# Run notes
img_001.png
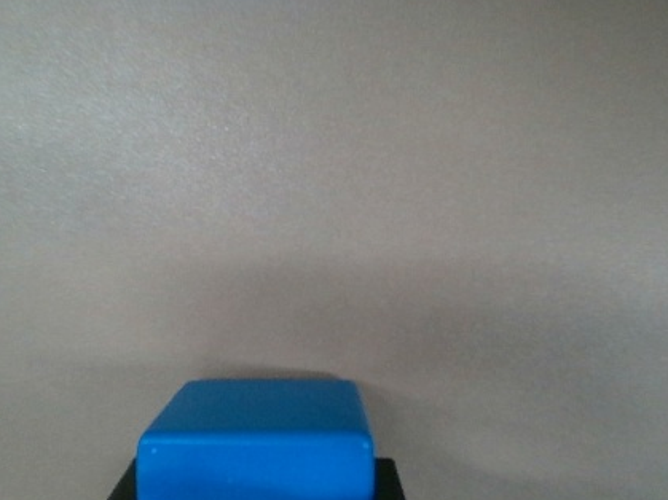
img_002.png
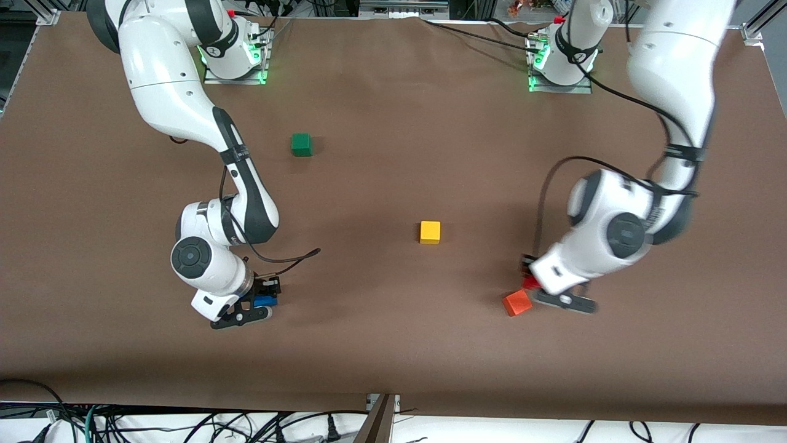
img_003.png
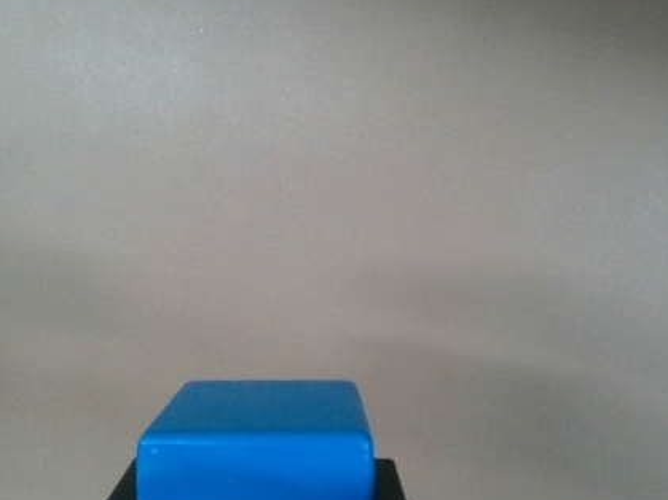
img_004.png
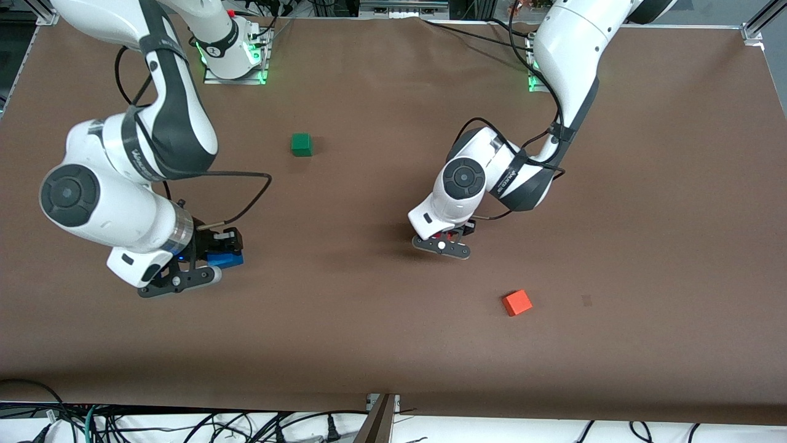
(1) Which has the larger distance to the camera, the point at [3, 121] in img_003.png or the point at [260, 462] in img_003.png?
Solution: The point at [3, 121] in img_003.png
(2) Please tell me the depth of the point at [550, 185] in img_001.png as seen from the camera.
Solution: 17.6 cm
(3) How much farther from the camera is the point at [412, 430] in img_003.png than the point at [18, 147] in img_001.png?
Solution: 26.1 cm
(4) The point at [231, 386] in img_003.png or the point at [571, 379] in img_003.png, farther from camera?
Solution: The point at [571, 379] in img_003.png
